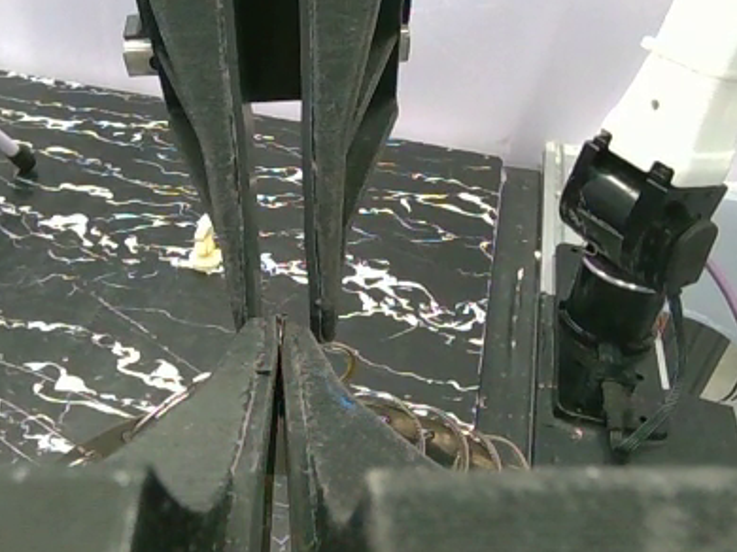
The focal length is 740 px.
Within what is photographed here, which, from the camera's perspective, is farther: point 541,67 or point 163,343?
point 541,67

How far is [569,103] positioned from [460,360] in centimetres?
36.0

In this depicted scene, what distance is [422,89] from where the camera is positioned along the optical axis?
78.2 centimetres

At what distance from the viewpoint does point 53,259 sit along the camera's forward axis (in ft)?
1.824

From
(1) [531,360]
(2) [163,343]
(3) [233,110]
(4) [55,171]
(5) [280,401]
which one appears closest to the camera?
(5) [280,401]

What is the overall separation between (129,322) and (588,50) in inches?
19.86

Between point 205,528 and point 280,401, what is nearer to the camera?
point 205,528

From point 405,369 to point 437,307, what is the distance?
0.075 meters

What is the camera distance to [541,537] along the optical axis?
0.109 feet

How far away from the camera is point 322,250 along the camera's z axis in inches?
6.00

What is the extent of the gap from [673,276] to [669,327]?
10.4cm

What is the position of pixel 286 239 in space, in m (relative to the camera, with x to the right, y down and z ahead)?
(-0.069, -0.031, 0.617)

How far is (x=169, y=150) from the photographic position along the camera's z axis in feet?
2.336

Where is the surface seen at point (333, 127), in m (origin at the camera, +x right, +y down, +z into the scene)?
(-0.007, -0.030, 0.148)

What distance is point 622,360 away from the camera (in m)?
0.531

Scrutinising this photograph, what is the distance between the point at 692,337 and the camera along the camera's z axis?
57.4cm

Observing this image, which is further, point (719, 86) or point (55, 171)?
point (55, 171)

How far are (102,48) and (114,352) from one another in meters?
0.485

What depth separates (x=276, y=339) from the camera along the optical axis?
12.9 cm

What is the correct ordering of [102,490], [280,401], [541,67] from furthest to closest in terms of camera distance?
[541,67]
[280,401]
[102,490]

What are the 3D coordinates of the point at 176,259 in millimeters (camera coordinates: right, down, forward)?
(-152, -13, 575)

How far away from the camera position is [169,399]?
462 millimetres

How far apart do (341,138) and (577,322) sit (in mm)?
425
